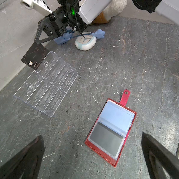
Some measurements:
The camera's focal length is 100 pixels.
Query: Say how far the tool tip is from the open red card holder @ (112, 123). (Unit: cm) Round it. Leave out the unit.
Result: 24
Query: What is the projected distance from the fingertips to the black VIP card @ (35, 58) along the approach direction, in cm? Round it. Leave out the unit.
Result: 29
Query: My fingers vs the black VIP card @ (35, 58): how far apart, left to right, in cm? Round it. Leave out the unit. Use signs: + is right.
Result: -20
